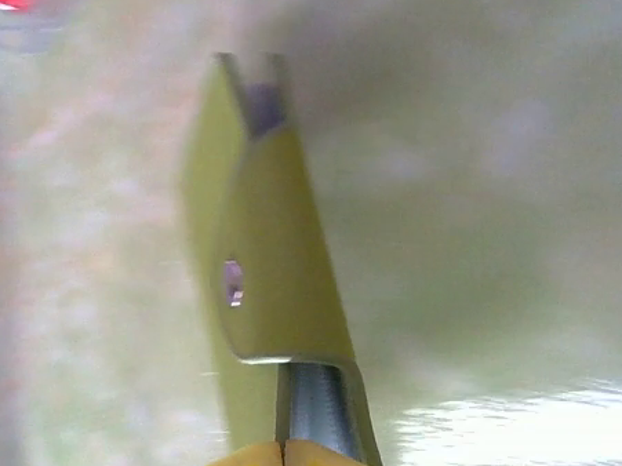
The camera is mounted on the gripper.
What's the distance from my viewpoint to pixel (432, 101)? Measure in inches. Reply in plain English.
In camera coordinates, pixel (432, 101) has a depth of 5.5 in.
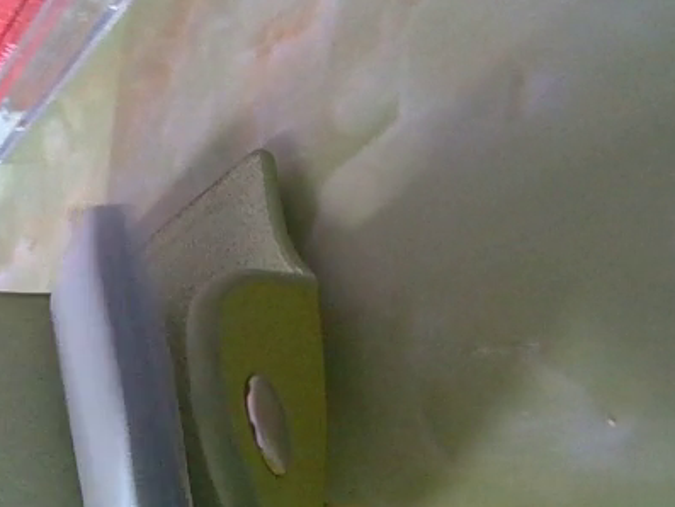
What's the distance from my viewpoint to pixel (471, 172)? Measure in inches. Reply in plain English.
In camera coordinates, pixel (471, 172) has a depth of 3.7 in.
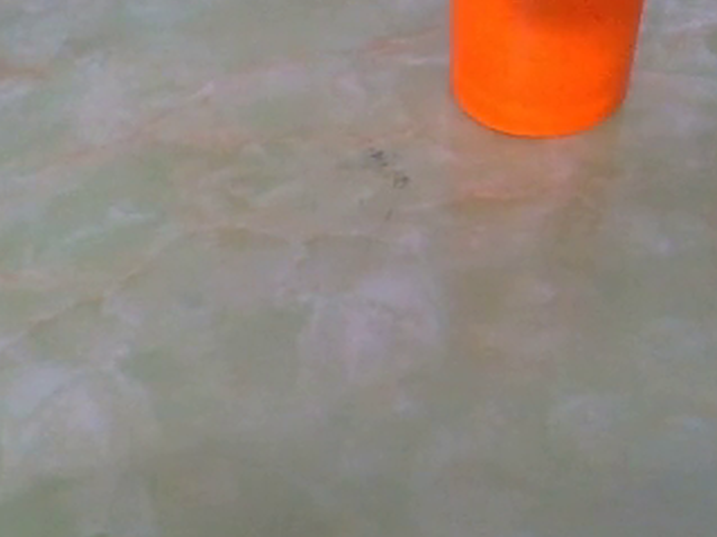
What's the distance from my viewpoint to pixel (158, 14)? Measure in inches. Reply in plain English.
In camera coordinates, pixel (158, 14) has a depth of 12.1 in.
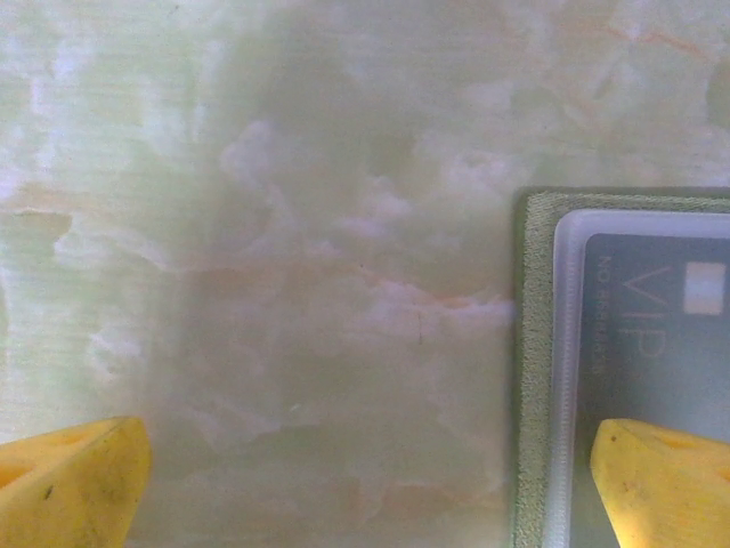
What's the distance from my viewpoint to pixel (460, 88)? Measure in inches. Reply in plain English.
In camera coordinates, pixel (460, 88) has a depth of 3.9 in.
